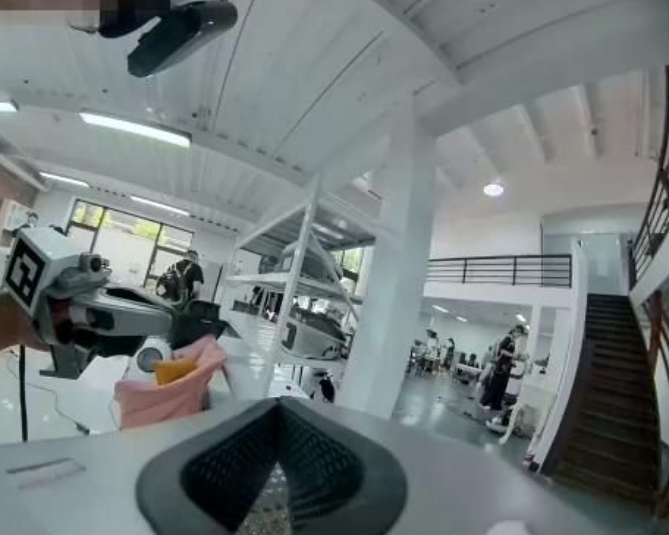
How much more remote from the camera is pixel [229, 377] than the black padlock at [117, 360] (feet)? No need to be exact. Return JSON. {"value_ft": null}
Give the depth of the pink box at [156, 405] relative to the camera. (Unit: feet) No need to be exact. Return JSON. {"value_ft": 3}
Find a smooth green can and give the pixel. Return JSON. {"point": null}
